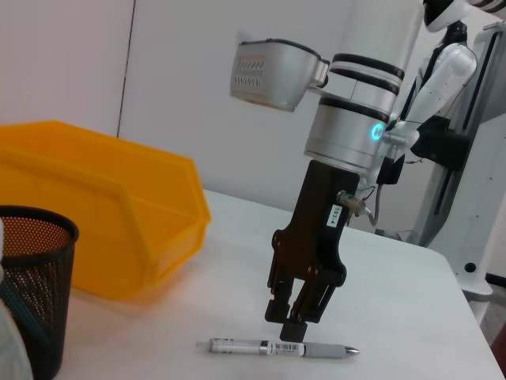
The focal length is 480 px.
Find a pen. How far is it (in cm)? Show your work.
Pixel: (238, 345)
Edge pixels: (196, 344), (359, 352)
Span in the image = √((359 - 196)² + (352 - 344)²) = 163 px
Actual span ≈ 15.2 cm
Distance from the camera = focal length · actual span / span in the image = 480 · 15.2 / 163 = 44.8 cm
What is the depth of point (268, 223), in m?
0.74
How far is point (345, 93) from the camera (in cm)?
34.0
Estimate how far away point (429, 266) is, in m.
0.71
